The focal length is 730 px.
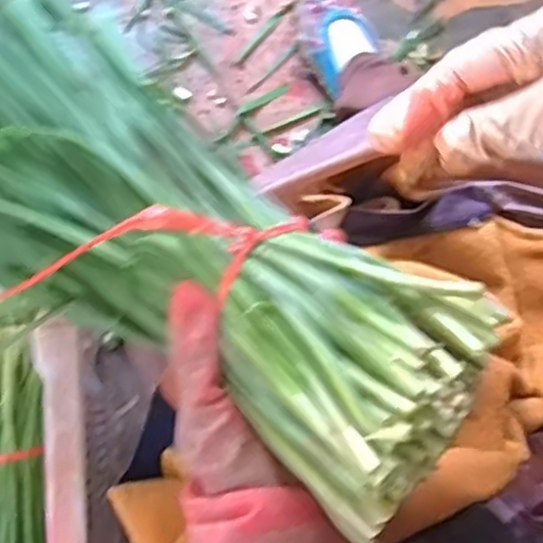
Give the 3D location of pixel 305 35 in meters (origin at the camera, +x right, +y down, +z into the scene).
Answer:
(0.042, -0.292, 0.881)

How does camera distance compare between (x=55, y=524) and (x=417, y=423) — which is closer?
(x=417, y=423)

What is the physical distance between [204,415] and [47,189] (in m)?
0.14

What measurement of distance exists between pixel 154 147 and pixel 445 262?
0.23m

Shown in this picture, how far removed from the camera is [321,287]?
0.30 meters

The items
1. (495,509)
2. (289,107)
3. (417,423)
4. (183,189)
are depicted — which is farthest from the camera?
(289,107)

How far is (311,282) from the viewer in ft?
0.98

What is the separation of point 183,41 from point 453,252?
0.57 metres

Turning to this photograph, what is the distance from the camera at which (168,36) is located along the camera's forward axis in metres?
0.92

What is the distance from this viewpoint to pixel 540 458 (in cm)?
39.3

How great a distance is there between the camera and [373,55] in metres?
0.84

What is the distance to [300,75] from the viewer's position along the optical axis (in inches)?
36.14

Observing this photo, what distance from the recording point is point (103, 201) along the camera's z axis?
0.34m

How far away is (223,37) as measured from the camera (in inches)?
36.33

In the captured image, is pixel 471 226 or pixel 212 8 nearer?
pixel 471 226

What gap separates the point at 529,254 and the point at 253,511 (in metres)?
0.26

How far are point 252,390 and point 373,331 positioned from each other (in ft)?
0.18

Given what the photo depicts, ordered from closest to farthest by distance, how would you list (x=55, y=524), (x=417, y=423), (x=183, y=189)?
(x=417, y=423)
(x=183, y=189)
(x=55, y=524)

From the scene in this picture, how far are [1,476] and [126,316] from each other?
11.87 inches

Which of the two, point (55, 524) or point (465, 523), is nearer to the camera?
point (465, 523)

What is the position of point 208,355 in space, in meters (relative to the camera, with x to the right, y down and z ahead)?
(-0.027, 0.035, 0.310)

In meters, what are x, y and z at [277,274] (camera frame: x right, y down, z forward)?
(0.002, 0.001, 0.304)

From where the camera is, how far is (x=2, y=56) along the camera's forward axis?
0.38 m
